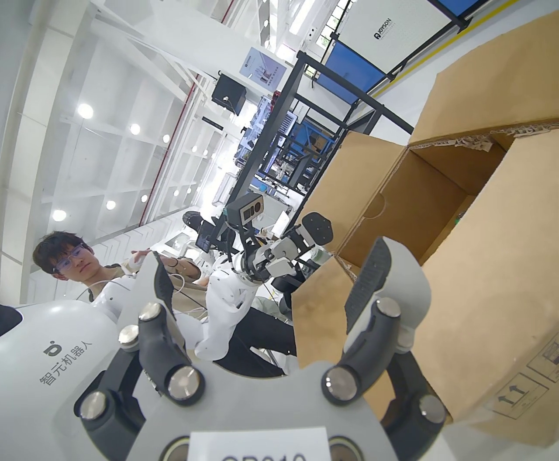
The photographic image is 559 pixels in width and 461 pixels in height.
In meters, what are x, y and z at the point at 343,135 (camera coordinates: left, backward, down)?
(-0.358, -1.058, -0.486)

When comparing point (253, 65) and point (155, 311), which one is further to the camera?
point (253, 65)

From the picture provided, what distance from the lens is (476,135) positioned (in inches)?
8.82

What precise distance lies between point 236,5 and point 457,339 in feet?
19.39

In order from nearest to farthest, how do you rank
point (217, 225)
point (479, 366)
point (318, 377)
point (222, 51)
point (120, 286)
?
1. point (318, 377)
2. point (479, 366)
3. point (120, 286)
4. point (217, 225)
5. point (222, 51)

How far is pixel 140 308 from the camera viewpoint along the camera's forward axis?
8.3 cm

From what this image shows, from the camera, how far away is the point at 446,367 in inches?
5.84

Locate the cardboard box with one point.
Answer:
(502, 245)

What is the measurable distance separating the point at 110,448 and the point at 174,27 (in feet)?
16.44

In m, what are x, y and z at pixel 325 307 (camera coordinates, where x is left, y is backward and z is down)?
(-0.077, -0.317, 0.115)

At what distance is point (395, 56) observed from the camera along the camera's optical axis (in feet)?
8.70

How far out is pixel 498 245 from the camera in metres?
0.16

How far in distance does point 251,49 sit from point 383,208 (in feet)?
14.27

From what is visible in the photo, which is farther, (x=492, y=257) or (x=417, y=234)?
(x=417, y=234)

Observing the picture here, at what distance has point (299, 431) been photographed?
0.160ft

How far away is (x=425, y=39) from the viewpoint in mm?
2179

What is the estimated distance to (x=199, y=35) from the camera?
3.33m

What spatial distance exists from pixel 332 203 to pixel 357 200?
0.165ft
